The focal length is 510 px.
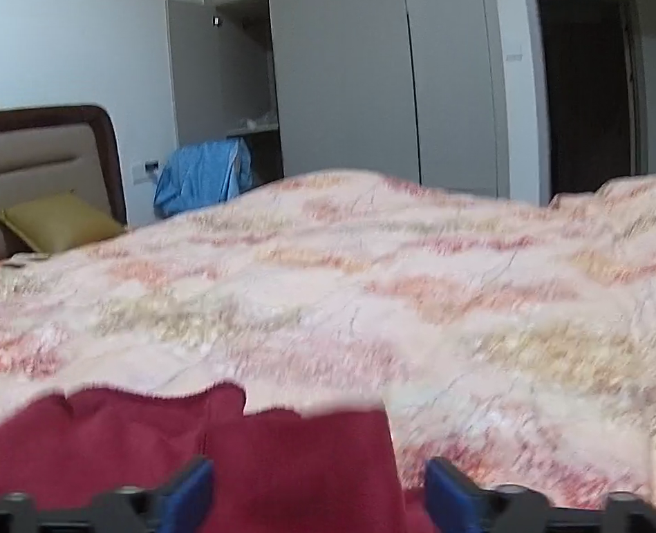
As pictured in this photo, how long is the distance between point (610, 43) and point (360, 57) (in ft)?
7.736

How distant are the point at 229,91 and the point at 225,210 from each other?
2.107 m

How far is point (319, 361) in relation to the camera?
17.67 inches

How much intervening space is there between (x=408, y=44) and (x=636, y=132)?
7.128 ft

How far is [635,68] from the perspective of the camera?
131.44 inches

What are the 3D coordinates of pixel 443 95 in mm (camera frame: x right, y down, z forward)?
(619, -942, 2647)

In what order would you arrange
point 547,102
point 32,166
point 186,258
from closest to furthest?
point 186,258
point 32,166
point 547,102

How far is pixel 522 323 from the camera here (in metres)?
0.490

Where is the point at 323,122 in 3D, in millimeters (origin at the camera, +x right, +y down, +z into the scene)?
(-22, -842, 2917)

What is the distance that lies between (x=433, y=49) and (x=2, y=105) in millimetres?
2152

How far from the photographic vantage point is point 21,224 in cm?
157.3

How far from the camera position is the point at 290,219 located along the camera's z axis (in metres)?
1.392

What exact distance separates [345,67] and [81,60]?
143.2cm

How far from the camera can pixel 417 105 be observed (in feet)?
8.895

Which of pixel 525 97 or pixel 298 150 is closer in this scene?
pixel 525 97

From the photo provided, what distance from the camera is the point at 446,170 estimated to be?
2.735 m

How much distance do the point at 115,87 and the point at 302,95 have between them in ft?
3.513

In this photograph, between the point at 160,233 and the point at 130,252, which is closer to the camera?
the point at 130,252

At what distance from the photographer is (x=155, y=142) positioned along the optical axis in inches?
107.77

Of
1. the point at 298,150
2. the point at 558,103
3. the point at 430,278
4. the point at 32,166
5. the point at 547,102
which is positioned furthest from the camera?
the point at 558,103

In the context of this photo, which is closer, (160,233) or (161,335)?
(161,335)

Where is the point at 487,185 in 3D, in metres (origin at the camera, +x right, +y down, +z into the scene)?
(0.856, -0.452, 2.676)

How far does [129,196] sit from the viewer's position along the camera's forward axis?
8.450 feet
